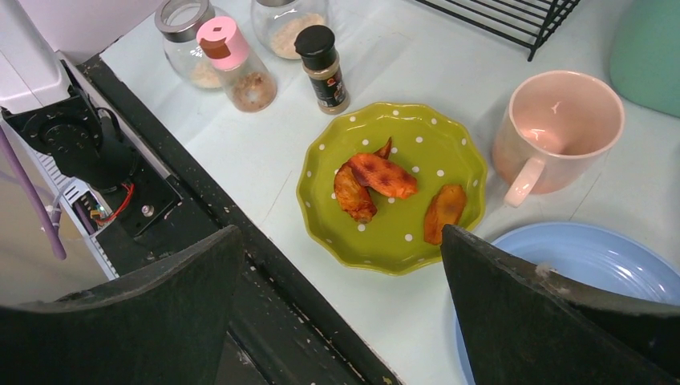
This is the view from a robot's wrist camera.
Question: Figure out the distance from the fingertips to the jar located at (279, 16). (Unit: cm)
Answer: roughly 34.9 cm

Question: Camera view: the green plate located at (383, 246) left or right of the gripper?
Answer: right

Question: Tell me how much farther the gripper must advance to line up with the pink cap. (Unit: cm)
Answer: roughly 27.0 cm

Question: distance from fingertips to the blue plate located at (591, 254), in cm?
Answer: roughly 27.6 cm

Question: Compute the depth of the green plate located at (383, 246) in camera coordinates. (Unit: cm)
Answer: roughly 34.6 cm

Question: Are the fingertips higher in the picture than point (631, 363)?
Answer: yes

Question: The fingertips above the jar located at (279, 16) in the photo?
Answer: no

